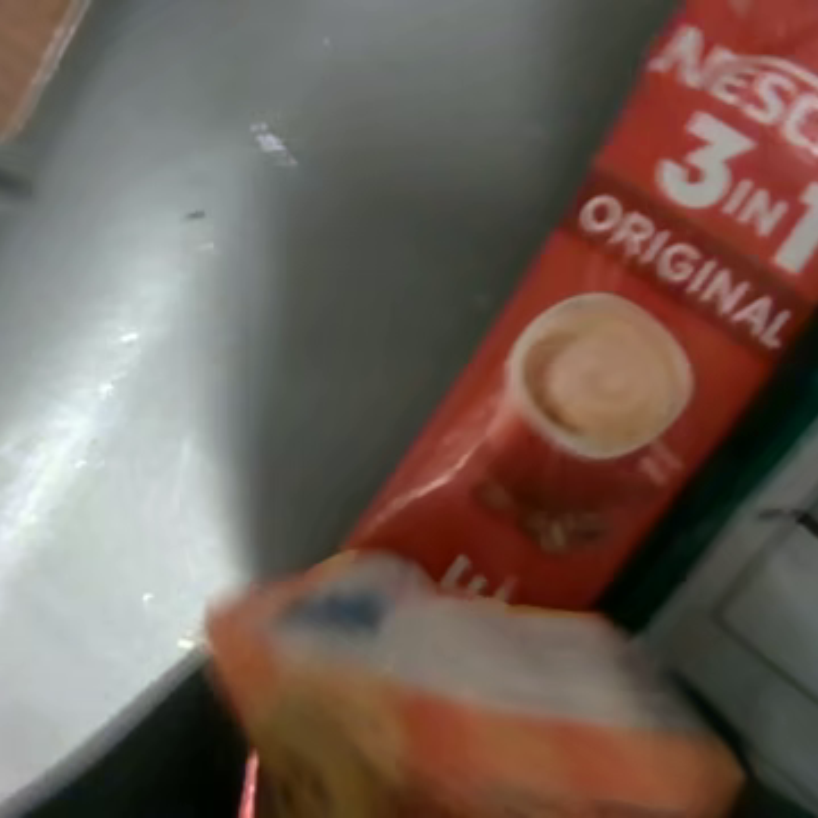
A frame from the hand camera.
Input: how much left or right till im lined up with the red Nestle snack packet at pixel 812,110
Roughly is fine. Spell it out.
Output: Four centimetres right.
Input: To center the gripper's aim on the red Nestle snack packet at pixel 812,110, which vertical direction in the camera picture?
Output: Up.
